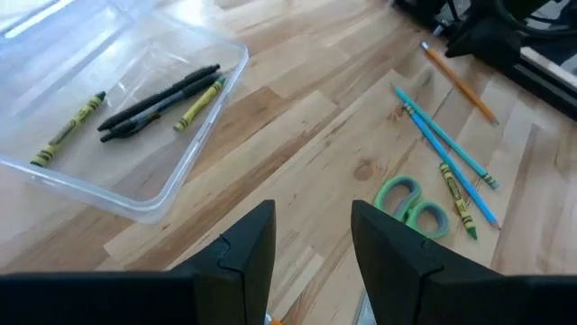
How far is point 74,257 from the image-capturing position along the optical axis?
202 mm

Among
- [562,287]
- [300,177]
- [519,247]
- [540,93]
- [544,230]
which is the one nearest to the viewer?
[562,287]

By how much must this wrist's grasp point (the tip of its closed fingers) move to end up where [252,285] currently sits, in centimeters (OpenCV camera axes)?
(-1.9, 1.0, -4.0)

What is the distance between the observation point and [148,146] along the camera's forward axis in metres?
0.26

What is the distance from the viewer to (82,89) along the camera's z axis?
278mm

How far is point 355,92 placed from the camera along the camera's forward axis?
1.270ft

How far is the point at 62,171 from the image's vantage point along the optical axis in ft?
0.76

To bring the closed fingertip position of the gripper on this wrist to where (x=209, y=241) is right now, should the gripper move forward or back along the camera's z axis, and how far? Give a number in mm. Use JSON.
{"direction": "forward", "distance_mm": 123}

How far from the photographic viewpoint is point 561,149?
443 millimetres

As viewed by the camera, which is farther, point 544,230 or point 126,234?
point 544,230

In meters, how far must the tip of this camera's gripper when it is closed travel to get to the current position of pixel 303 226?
0.16

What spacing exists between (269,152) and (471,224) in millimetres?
226

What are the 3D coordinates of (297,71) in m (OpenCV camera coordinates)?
(0.008, -0.120, 0.378)

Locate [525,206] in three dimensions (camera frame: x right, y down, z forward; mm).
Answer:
(286, 50, 353)

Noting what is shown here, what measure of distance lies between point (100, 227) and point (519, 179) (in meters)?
0.47

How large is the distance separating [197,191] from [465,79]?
466 millimetres

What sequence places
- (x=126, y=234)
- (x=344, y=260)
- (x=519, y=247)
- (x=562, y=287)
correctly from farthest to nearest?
(x=519, y=247) > (x=344, y=260) > (x=126, y=234) > (x=562, y=287)

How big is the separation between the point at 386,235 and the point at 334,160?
24.0 centimetres

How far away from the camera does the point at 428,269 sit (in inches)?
2.33

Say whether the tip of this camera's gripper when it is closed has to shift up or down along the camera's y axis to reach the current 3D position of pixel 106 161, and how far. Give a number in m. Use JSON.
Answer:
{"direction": "up", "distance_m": 0.022}

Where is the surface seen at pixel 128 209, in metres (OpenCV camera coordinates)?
(-0.128, 0.035, 0.229)

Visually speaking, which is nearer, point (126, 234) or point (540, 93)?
point (126, 234)

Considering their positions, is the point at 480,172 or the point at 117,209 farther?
the point at 480,172

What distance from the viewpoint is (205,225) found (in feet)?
0.78

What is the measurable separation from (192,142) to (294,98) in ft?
0.44

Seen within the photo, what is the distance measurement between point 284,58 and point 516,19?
0.988ft

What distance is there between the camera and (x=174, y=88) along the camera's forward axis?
0.29 meters
